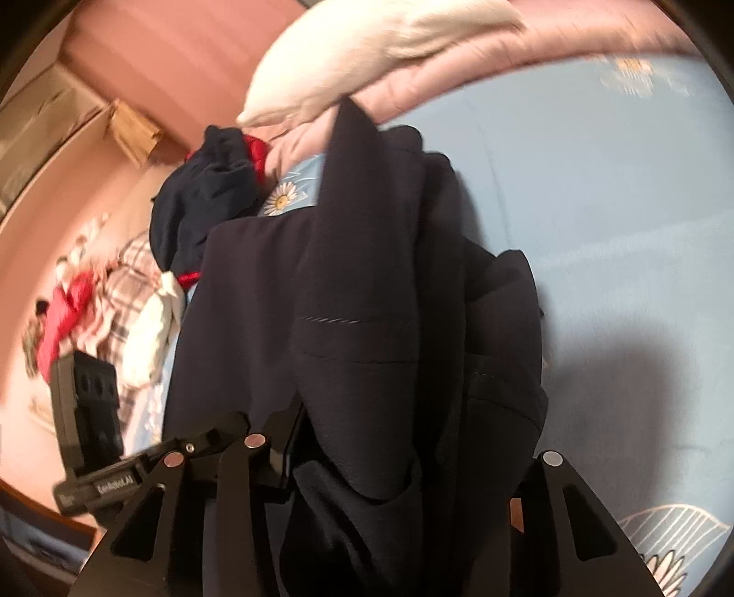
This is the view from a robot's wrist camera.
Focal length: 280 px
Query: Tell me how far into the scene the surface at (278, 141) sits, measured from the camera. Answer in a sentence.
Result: From the lens, the surface at (278, 141) is about 0.489 meters away.
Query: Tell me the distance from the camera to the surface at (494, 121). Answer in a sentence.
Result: The z-distance from the camera to the surface at (494, 121) is 0.198 meters.
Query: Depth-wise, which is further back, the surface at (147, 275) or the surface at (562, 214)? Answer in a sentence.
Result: Comparing the surface at (147, 275) with the surface at (562, 214), the object at greater depth is the surface at (147, 275).
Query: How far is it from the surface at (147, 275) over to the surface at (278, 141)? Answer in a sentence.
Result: The surface at (147, 275) and the surface at (278, 141) are 0.615 meters apart.
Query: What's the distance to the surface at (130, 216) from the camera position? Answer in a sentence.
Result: The surface at (130, 216) is at a depth of 0.833 meters.
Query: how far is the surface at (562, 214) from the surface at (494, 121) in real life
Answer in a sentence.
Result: The distance of the surface at (494, 121) from the surface at (562, 214) is about 0.145 meters.
